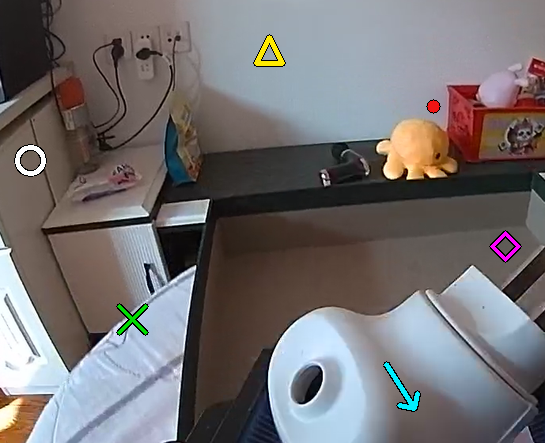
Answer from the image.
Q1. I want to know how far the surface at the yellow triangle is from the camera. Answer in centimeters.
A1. About 129.7 centimeters

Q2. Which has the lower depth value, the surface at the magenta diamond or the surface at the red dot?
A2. The surface at the magenta diamond

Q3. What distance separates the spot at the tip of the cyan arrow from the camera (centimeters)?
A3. About 7.4 centimeters

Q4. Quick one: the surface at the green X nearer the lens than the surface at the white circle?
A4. Yes

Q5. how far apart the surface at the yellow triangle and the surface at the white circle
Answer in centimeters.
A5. About 69.5 centimeters

